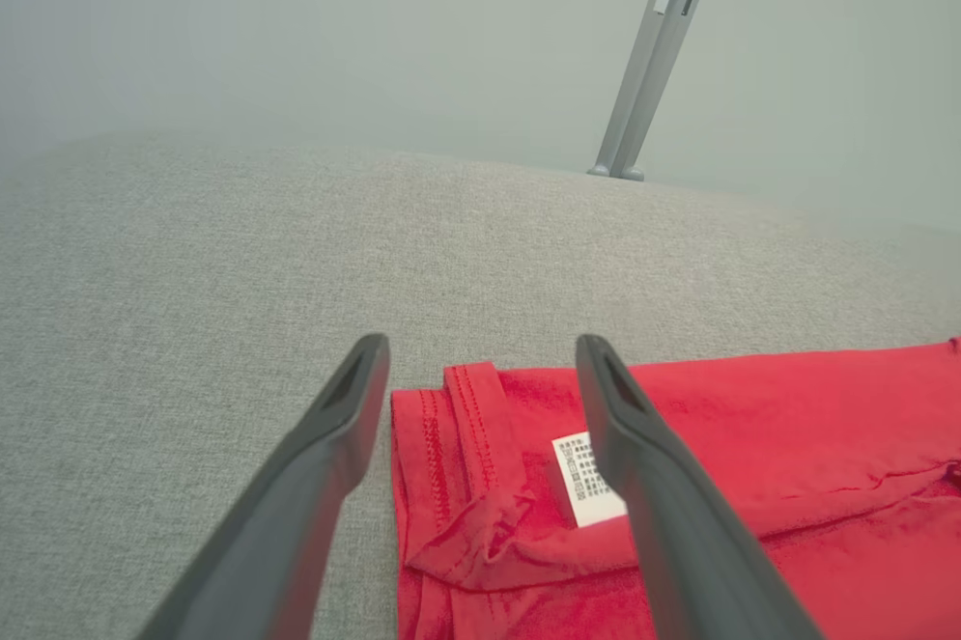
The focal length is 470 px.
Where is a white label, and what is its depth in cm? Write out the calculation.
Pixel: (599, 506)
Edge pixels: (576, 434), (602, 520)
Apparent size = sqrt((602 - 576)**2 + (520 - 434)**2) = 90 px
Real size ~ 3.2 cm
Depth = focal length * real size / apparent size = 470 * 3.2 / 90 = 16.7 cm
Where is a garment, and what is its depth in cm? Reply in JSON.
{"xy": [857, 443], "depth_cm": 22.1}
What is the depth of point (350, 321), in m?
0.241
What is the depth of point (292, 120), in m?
0.650
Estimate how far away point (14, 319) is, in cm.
21.6
